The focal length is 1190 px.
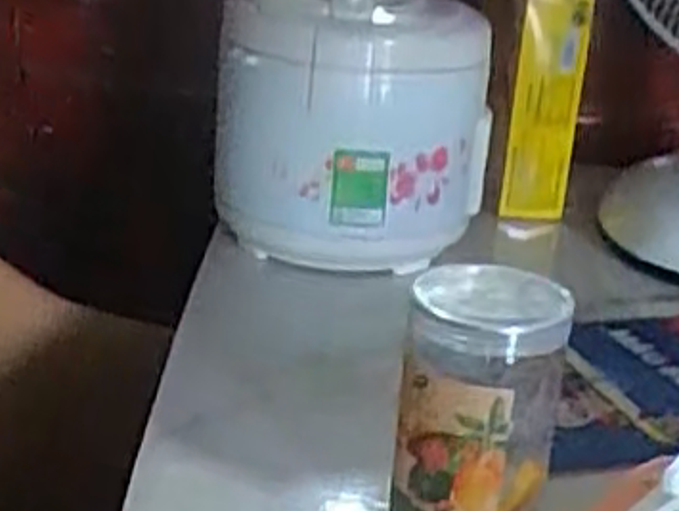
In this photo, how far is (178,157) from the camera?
1.151m

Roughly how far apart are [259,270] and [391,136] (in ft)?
0.602

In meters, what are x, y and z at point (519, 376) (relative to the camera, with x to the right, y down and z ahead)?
(0.093, 0.062, 0.611)

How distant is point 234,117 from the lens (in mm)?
1065

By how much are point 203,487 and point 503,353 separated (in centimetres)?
22.7

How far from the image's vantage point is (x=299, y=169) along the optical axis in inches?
40.59

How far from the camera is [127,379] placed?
105.6cm

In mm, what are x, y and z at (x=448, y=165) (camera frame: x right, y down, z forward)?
(94, -77, 1026)

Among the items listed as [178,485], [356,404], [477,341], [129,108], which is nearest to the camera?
[477,341]

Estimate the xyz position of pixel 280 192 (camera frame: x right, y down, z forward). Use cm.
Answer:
(-5.2, -5.5, 104.8)

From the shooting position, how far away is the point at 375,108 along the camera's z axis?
1014 millimetres

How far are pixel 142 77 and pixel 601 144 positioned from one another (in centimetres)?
65.3

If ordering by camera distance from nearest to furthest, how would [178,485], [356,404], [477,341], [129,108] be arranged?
[477,341] → [178,485] → [356,404] → [129,108]

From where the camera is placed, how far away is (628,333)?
3.130 feet

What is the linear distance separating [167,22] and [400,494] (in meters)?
0.554

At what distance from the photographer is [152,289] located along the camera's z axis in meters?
1.270

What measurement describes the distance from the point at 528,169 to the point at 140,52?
400mm

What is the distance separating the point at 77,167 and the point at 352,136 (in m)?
0.369

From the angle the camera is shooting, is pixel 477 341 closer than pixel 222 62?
Yes

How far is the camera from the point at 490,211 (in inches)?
51.29

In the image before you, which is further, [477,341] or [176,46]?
[176,46]

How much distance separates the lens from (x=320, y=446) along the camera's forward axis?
1035 millimetres

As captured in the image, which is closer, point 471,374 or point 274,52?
point 471,374
